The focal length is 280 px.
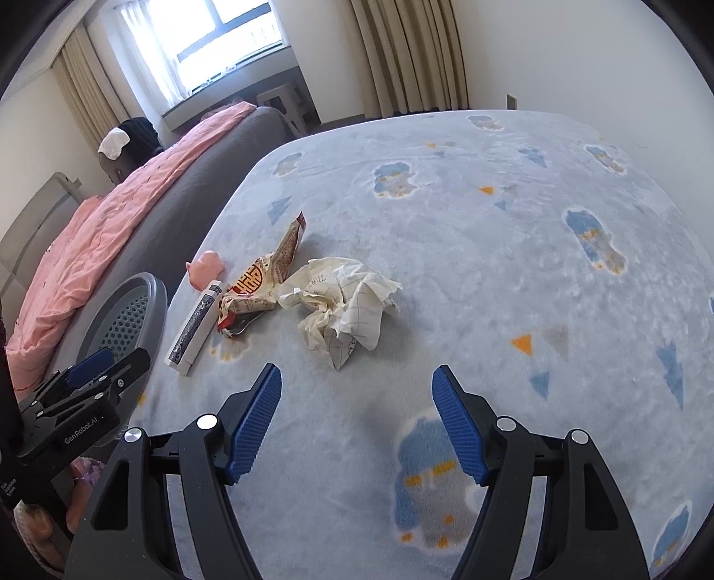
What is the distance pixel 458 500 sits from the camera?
0.11 m

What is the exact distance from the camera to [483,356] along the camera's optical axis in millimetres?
156

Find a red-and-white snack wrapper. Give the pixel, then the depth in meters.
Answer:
(263, 286), 0.232 meters

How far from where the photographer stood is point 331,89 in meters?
1.49

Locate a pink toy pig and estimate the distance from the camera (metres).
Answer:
[205, 268], 0.253 metres

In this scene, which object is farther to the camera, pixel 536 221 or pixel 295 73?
pixel 295 73

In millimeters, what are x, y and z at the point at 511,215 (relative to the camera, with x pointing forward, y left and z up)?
(219, -143, 78)

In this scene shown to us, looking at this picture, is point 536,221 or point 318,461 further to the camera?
point 536,221

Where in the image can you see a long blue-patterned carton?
[194,328]

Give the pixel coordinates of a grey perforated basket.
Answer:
(121, 312)

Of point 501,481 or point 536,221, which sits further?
point 536,221

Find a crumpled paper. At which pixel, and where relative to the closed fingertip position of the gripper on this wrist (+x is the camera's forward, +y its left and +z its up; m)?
[344,312], offset (0.025, 0.009, 0.028)

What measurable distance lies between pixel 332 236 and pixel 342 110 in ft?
6.16

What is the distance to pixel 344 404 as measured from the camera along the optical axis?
0.16m

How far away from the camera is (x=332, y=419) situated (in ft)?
0.52

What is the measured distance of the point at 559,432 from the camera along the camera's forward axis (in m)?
0.11

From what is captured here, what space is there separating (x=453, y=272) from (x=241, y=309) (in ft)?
0.55

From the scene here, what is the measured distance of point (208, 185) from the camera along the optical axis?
594mm

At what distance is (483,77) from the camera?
0.98 metres

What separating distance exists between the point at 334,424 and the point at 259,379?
0.251ft

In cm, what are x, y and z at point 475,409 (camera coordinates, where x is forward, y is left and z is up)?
(8.2, -4.0, -3.8)

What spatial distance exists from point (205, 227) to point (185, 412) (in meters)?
0.54
